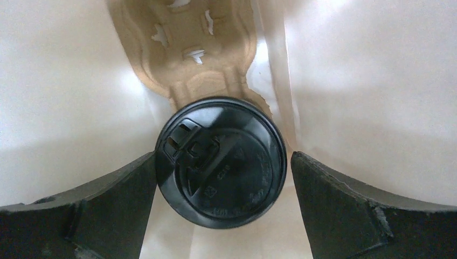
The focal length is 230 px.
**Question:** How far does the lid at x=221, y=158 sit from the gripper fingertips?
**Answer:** 0.8 centimetres

